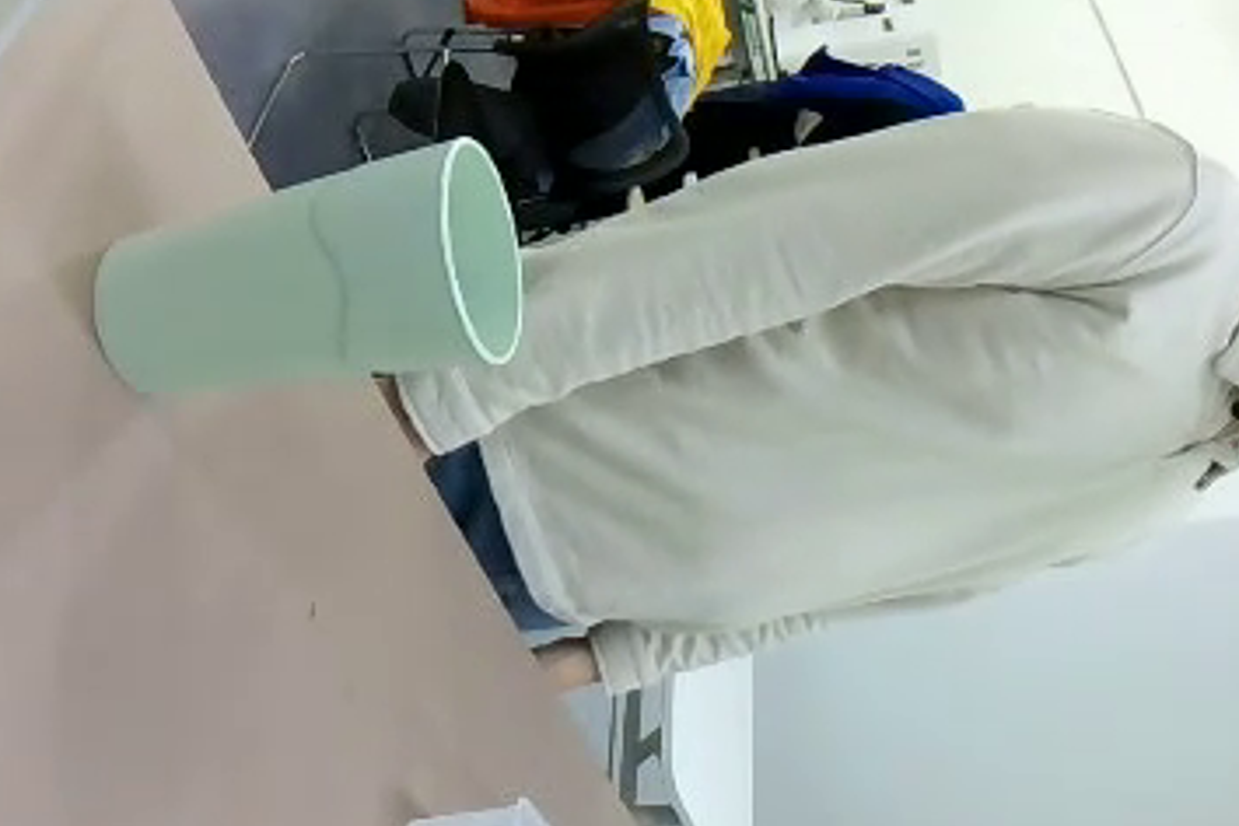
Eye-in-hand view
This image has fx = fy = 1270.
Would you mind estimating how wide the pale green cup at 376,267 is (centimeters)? About 7.2 cm.
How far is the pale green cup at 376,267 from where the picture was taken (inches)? 17.1 in, roughly.
